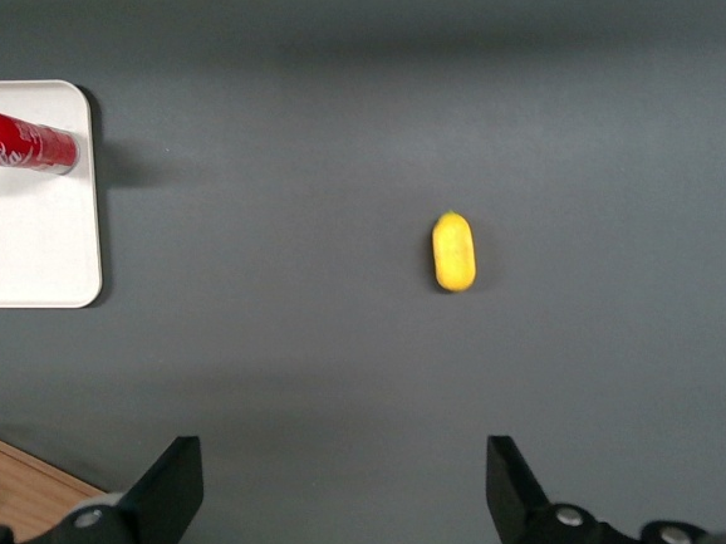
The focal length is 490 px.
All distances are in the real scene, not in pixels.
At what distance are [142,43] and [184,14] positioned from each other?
5.9cm

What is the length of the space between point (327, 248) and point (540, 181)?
0.26 m

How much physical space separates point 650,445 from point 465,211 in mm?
369

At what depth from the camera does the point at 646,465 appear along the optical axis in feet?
1.93

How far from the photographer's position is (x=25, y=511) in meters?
0.54

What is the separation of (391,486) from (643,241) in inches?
16.79

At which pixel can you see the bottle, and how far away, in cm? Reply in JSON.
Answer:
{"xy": [18, 142], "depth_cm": 47.5}

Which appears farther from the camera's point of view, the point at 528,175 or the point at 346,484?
the point at 346,484

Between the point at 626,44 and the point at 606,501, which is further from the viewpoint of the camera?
the point at 606,501

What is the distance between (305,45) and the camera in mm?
557

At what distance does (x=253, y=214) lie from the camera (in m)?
0.58

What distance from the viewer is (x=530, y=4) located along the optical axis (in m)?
0.54

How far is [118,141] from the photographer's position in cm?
57.4

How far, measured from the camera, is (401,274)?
0.58 metres

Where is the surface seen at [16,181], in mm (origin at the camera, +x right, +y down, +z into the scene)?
(-415, -108, 581)

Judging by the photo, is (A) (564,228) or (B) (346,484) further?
(B) (346,484)

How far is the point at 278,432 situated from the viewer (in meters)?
0.60

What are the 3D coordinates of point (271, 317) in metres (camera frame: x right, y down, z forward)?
(-0.110, 0.055, 0.586)

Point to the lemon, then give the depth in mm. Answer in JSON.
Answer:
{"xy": [452, 251], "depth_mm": 530}
